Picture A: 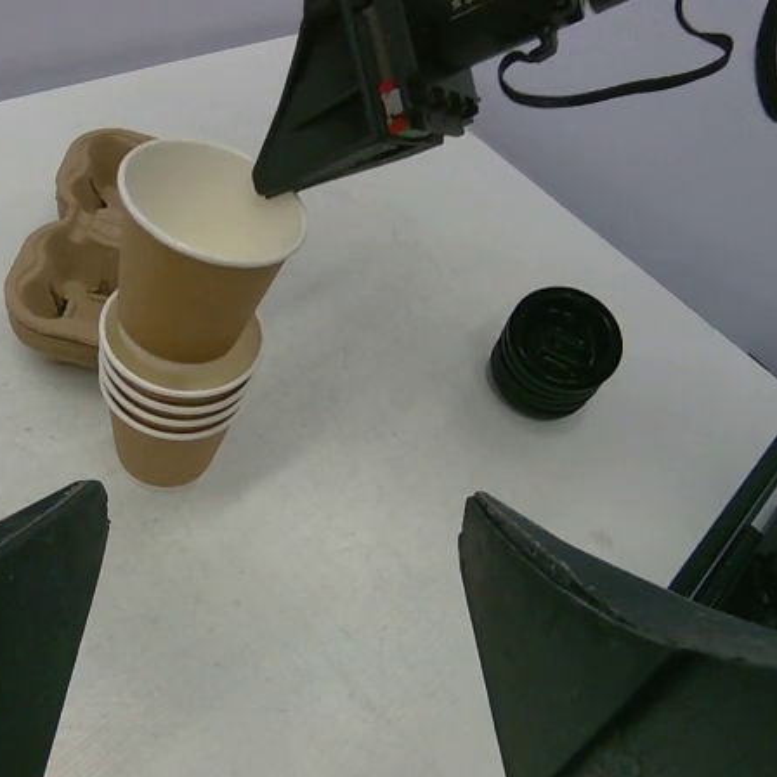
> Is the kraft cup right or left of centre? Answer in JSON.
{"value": "left"}
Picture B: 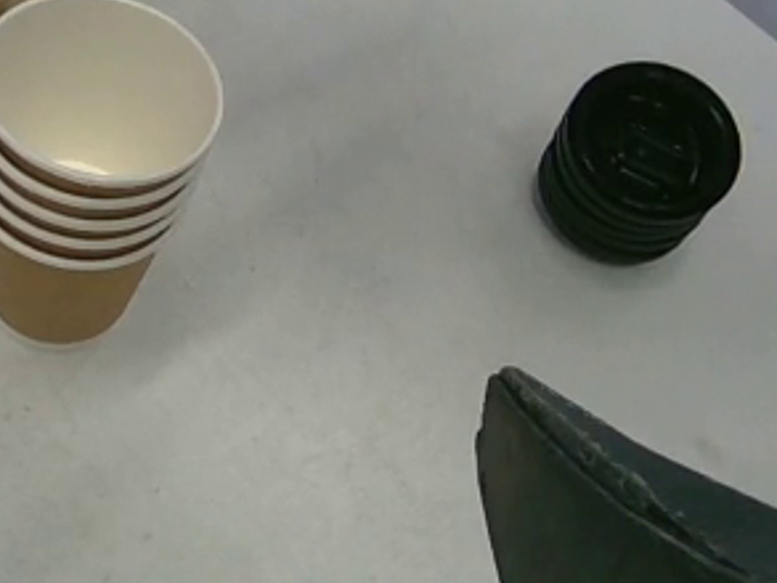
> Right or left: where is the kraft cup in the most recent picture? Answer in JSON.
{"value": "left"}
